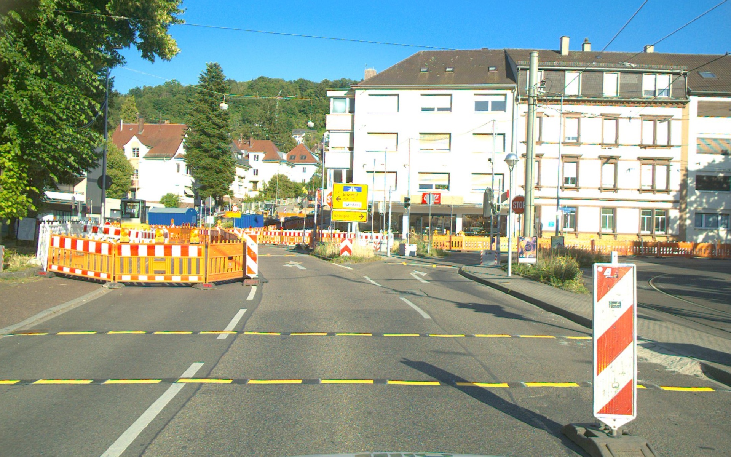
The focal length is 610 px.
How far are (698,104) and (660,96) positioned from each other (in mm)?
2948

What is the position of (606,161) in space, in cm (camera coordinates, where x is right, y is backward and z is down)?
(1826, -4771, -467)

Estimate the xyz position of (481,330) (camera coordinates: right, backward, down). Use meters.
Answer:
(1.69, -9.43, 1.55)

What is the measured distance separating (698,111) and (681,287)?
3410 centimetres

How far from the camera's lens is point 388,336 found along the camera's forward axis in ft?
28.6

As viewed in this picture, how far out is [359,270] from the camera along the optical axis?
71.5ft

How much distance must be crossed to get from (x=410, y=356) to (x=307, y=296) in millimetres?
6455

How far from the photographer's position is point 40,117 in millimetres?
16440

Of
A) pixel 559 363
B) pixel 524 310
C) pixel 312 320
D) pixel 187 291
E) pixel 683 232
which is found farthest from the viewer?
pixel 683 232

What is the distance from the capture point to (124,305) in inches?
461

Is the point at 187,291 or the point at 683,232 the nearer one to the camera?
the point at 187,291

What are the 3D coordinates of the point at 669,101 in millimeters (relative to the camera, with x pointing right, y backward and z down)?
(23038, -47500, -9037)

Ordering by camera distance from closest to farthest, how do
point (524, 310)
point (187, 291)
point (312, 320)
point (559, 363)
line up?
1. point (559, 363)
2. point (312, 320)
3. point (524, 310)
4. point (187, 291)

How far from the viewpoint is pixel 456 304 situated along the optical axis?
494 inches

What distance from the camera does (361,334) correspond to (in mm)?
8841

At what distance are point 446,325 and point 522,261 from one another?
12469 mm

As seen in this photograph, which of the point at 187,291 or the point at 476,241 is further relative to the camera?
the point at 476,241

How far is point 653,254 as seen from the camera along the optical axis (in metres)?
41.5

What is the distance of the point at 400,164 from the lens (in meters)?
49.2

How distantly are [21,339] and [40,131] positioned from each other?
967 cm

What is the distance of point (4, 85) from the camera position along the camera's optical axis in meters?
16.2

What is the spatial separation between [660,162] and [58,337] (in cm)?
4772

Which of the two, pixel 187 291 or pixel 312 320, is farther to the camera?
pixel 187 291
